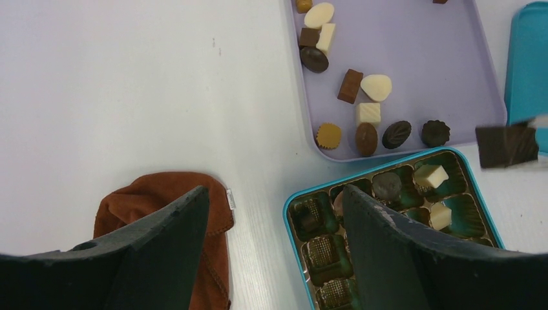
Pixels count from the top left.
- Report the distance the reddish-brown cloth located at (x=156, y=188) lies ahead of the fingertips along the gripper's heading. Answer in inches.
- Approx. 3.7 inches.
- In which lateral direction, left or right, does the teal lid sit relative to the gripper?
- I'm going with right.
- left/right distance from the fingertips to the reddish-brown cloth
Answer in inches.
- Estimate: 5.4 inches left.
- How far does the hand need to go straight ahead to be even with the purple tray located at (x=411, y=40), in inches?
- 9.6 inches from the fingertips.
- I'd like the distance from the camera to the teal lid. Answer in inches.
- 12.5 inches, roughly.
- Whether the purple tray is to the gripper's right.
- Yes.
